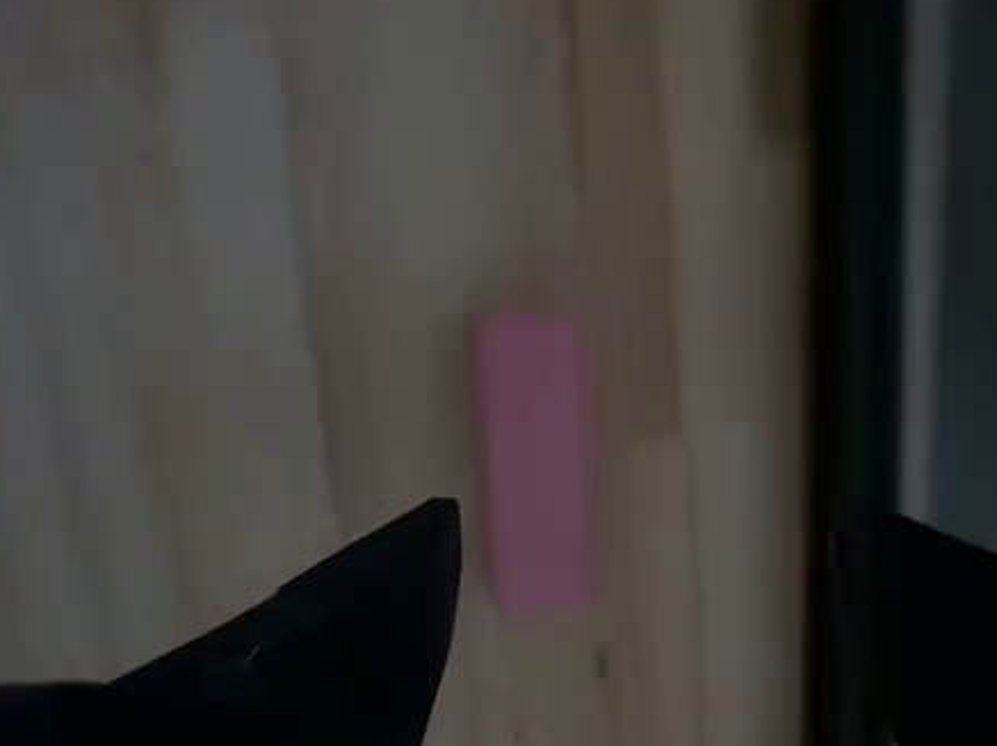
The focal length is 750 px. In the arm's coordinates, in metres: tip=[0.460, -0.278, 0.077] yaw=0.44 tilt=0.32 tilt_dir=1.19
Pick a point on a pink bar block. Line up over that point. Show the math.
Pink bar block: pixel (532, 455)
Spot straight below the gripper: (558, 438)
Gap right in the picture: about -0.006 m
Gap up in the picture: about -0.004 m
Picture right, in the arm's axes = (cos(yaw), sin(yaw)) = (cos(0.44), sin(0.44)) = (0.905, 0.426)
Picture up, in the arm's axes = (-sin(yaw), cos(yaw)) = (-0.426, 0.905)
Move = gap right * picture right + gap up * picture up = -0.006 * (0.905, 0.426) + (-0.004) * (-0.426, 0.905) = (-0.004, -0.006) m
Target = tip + move = (0.460, -0.278) + (-0.004, -0.006) = (0.456, -0.284) m
Length of the move = sqrt((-0.004)^2 + (-0.006)^2) = 0.007 m
Lined up before moving (within 0.02 m)? 0.007 < 0.02, so yes
